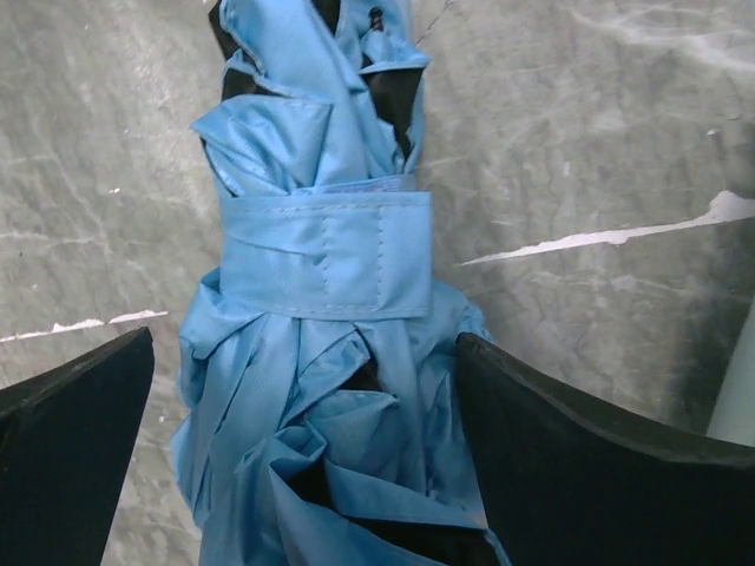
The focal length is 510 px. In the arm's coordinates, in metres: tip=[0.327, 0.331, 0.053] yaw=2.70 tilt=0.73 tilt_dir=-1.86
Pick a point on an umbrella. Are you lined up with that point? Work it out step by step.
Umbrella: pixel (323, 460)
Where the gripper would land if lowered straight down: (301, 344)
Error right in the picture ~ 0.012 m
Error up in the picture ~ -0.014 m
Picture right, in the arm's axes = (cos(yaw), sin(yaw)) = (cos(2.70), sin(2.70)) = (-0.904, 0.427)
Picture up, in the arm's axes = (-sin(yaw), cos(yaw)) = (-0.427, -0.904)
Move = error right * picture right + error up * picture up = 0.012 * (-0.904, 0.427) + (-0.014) * (-0.427, -0.904) = (-0.005, 0.018) m
New position = tip + move = (0.327, 0.331) + (-0.005, 0.018) = (0.322, 0.349) m
Distance to move = sqrt((-0.005)**2 + 0.018**2) = 0.019 m
Lined up (within 0.02 m)? 0.019 < 0.02, so yes
